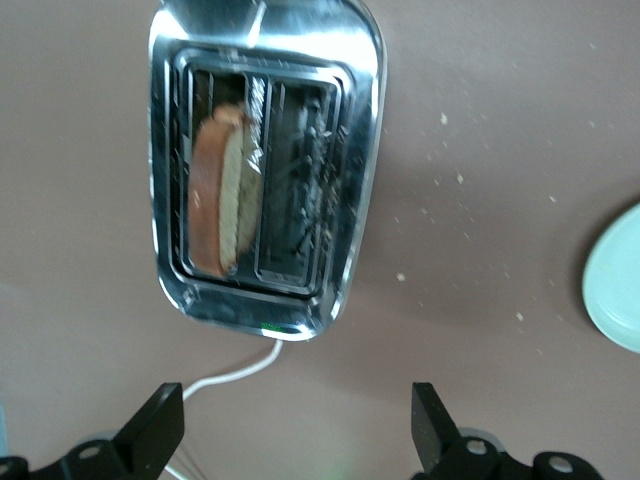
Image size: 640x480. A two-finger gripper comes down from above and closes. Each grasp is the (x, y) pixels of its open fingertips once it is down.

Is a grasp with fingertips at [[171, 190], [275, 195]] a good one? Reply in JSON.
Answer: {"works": true}

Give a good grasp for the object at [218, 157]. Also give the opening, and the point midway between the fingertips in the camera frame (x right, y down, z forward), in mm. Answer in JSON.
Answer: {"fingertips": [[176, 188], [269, 224]], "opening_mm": 64, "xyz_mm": [-65, -25, 251]}

